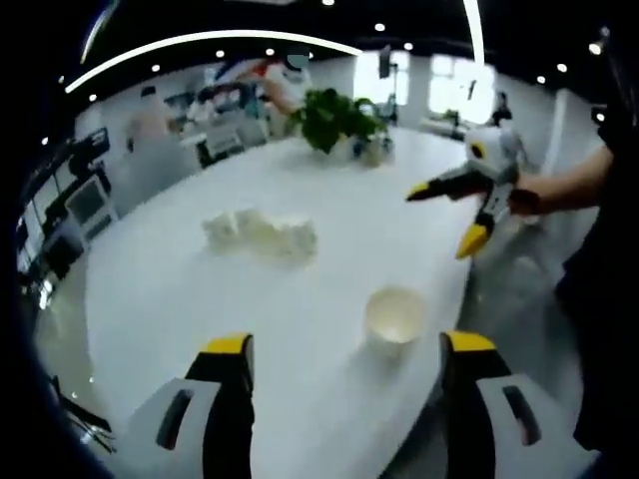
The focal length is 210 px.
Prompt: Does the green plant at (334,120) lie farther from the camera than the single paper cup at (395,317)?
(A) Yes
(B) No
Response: (A)

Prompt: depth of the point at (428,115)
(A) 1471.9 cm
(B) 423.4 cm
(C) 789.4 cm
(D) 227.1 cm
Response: (B)

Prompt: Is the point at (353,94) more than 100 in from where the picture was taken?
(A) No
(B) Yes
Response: (B)

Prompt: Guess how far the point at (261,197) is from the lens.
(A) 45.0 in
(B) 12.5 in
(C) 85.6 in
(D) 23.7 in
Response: (D)

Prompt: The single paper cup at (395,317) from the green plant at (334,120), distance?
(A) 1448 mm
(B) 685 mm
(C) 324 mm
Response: (B)

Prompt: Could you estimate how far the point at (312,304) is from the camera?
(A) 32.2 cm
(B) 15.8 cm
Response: (A)

